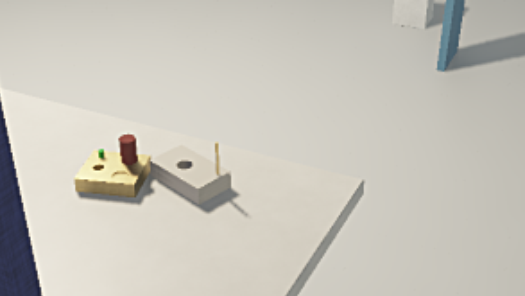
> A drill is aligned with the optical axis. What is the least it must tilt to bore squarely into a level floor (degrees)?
Roughly 59 deg
